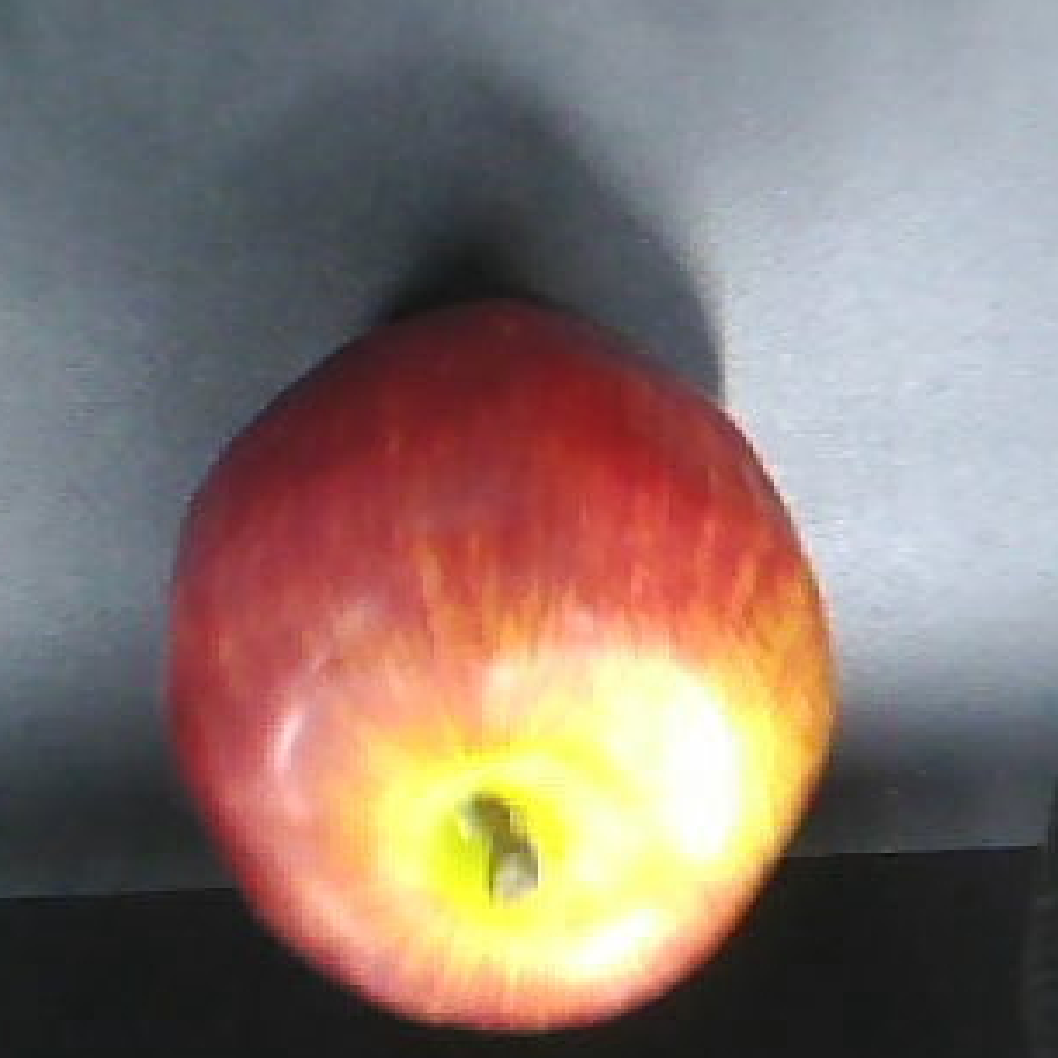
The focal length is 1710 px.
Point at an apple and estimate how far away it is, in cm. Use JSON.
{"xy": [504, 657], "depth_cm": 16.1}
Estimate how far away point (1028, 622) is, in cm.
24.5
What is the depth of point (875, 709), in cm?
25.2
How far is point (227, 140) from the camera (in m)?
0.231
